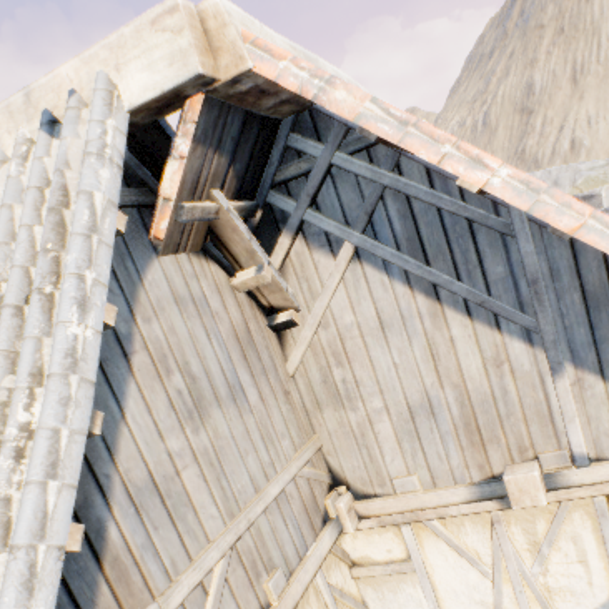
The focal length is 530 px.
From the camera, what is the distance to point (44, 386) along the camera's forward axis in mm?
2137

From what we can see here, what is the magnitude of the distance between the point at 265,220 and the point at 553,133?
6998 centimetres

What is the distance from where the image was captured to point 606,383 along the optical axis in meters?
2.93

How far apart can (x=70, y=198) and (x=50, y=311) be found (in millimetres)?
552

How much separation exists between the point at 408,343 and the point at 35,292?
2088mm

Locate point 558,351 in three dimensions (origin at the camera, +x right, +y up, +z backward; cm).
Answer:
(154, -29, -302)

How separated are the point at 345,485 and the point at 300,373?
0.91m

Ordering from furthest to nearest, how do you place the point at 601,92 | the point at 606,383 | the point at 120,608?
the point at 601,92
the point at 606,383
the point at 120,608

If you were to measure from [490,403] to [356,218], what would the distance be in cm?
145

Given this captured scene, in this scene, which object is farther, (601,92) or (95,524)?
(601,92)

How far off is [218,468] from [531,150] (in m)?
71.4

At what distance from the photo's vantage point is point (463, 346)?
329 centimetres

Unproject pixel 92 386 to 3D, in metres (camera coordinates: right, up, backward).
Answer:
(-0.76, -0.32, -2.08)

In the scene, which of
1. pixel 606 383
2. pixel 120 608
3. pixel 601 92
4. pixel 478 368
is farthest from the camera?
pixel 601 92

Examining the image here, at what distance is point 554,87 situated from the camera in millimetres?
68918

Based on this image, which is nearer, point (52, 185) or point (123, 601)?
point (123, 601)

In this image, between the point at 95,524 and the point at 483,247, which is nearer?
the point at 95,524

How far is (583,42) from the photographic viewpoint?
68.9m

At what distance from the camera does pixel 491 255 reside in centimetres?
312

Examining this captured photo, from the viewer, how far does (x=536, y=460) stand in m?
3.21

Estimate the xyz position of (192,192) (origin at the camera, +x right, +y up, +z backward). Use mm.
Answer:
(-559, 561, -3051)

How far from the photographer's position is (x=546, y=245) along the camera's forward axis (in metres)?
2.97

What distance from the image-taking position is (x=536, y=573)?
342 cm
